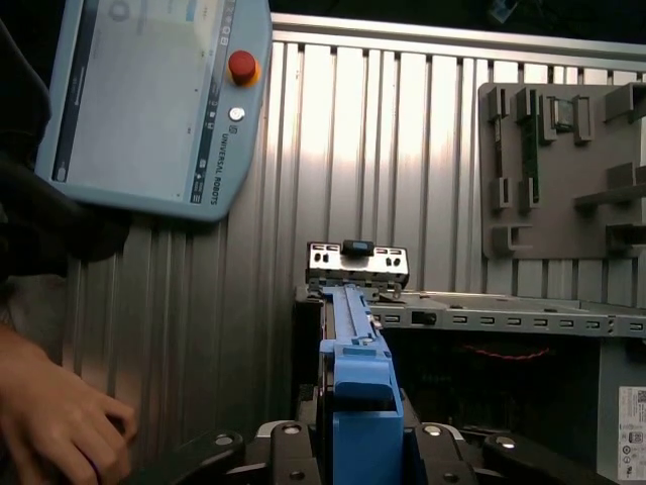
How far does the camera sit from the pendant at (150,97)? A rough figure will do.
0.44 metres
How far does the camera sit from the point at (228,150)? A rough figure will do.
0.44 metres
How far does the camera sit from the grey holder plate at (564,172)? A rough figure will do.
0.49 metres
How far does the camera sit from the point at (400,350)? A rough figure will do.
0.46 metres
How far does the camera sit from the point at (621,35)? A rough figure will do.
1.38 metres
